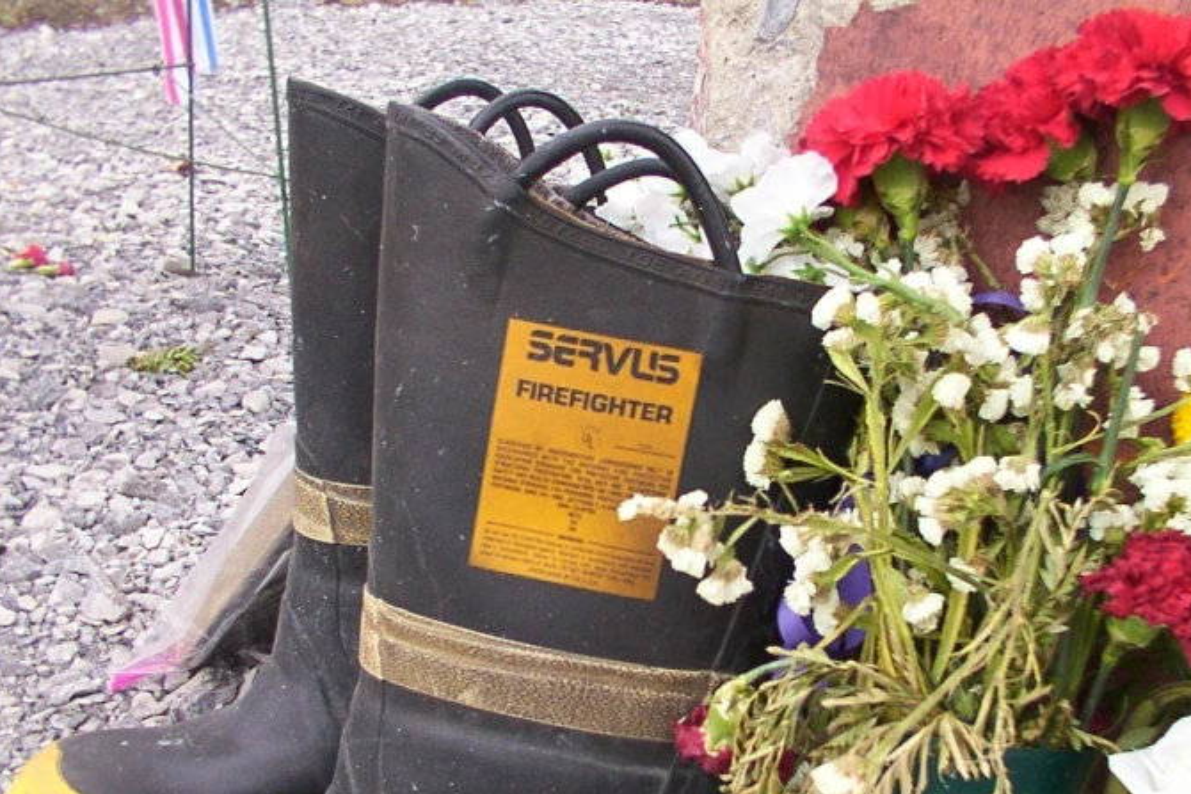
Estimate how far from the lens the red carnation at pixel (1154, 68) is. 0.733 m
the black firefighter boot at pixel (493, 611) vs point (317, 659), which is further away point (317, 659)
I'd like to know which is nearer the camera: the boot pull handle loop at pixel (663, 153) or point (896, 39). the boot pull handle loop at pixel (663, 153)
At what distance from the camera does the yellow label tag on boot at pixel (580, 457) appear? 0.738 m
More than 0.5 m between the camera and point (871, 174)? (Y/N) Y
Is point (576, 418) in excess of 1.2 m from the lens? (Y/N) N
